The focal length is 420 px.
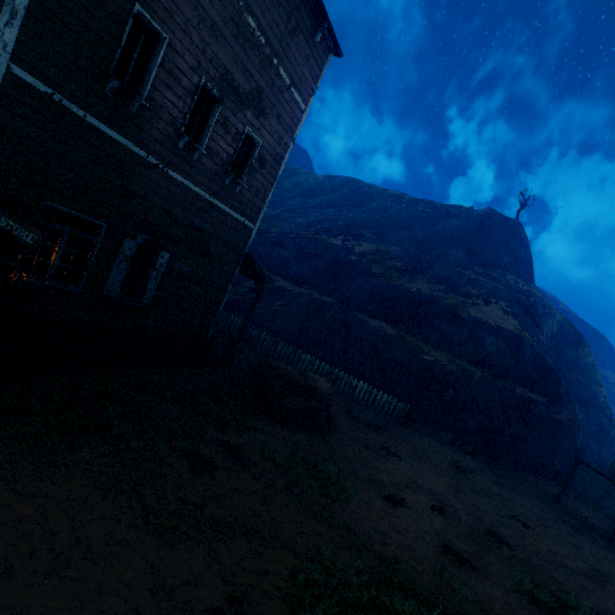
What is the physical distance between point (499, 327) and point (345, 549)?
22352 mm

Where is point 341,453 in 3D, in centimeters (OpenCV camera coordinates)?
(100, 420, 1166)

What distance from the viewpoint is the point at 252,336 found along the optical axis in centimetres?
2077

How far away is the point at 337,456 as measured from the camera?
11.4 m

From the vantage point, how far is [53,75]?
7529 mm

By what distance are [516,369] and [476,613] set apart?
20.0 m

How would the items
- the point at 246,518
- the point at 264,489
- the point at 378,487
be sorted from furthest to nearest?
the point at 378,487 → the point at 264,489 → the point at 246,518

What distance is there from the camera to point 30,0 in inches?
273

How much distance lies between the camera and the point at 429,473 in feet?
43.9

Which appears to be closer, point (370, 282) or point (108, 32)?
point (108, 32)

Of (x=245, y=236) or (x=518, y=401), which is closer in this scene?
(x=245, y=236)

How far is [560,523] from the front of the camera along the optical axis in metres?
14.1

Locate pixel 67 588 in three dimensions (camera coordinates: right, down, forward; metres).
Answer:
(-2.54, 3.00, 4.44)

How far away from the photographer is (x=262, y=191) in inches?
542

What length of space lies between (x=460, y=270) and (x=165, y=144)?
30794 mm

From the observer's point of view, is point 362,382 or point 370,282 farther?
point 370,282

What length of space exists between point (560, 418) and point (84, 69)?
999 inches

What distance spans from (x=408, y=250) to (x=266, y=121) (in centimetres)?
2800

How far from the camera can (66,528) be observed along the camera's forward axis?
513cm

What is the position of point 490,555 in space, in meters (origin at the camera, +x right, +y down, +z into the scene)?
(4.30, 5.81, 9.08)

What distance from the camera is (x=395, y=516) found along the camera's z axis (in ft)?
29.8

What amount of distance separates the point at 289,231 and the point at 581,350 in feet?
101

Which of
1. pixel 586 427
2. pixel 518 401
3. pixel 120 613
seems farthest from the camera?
pixel 586 427
